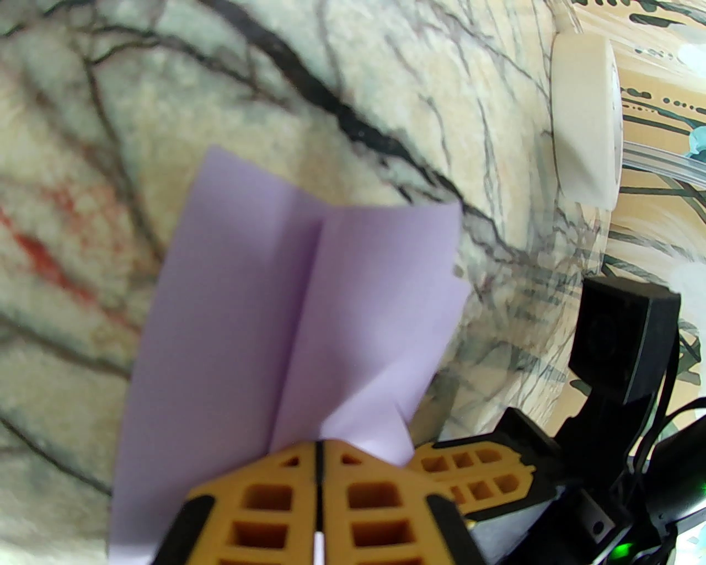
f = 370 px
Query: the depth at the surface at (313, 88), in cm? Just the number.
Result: 6.4
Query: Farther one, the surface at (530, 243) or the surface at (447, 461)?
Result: surface at (530, 243)
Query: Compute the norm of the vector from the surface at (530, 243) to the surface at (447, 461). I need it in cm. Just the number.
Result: 11.2
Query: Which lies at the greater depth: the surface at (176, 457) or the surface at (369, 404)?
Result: surface at (369, 404)
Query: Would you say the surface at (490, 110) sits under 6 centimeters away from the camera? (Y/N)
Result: N.
